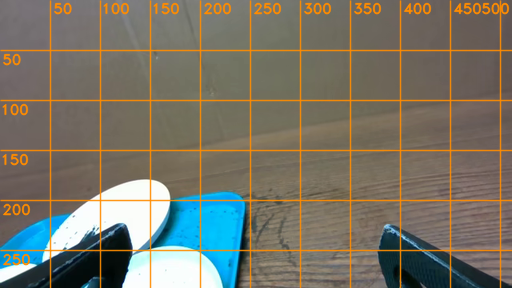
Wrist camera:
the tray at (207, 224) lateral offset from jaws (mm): 69 to the left
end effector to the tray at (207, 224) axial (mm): 223
